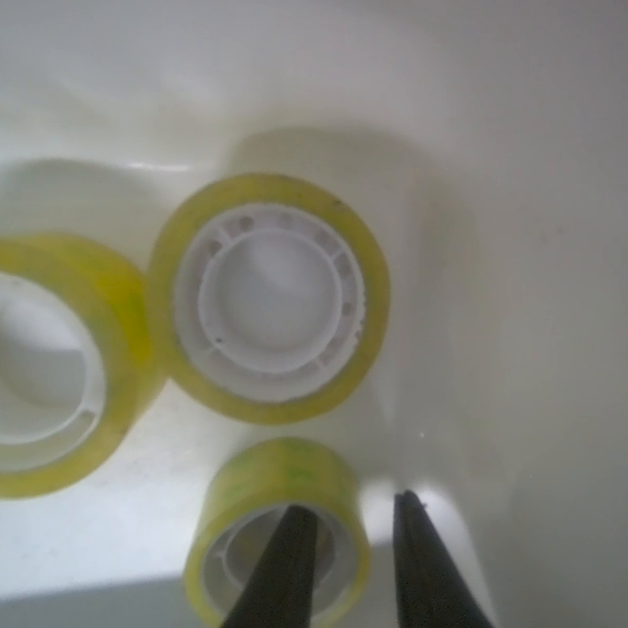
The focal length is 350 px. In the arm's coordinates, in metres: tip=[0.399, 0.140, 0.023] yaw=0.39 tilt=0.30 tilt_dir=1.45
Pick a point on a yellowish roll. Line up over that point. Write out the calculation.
Yellowish roll: at (278, 489)
Where the gripper would land: (355, 510)
Error right in the picture ≈ -0.020 m
Error up in the picture ≈ 0.016 m
Picture right, in the arm's axes = (cos(yaw), sin(yaw)) = (cos(0.39), sin(0.39)) = (0.925, 0.380)
Picture up, in the arm's axes = (-sin(yaw), cos(yaw)) = (-0.380, 0.925)
Move = error right · picture right + error up · picture up = -0.020 · (0.925, 0.380) + 0.016 · (-0.380, 0.925) = (-0.025, 0.007) m
Goal = tip + move = (0.399, 0.140) + (-0.025, 0.007) = (0.374, 0.147) m
Length of the move = √((-0.025)² + 0.007²) = 0.026 m
Already lined up (within 0.02 m)? 0.026 ≥ 0.02, so no
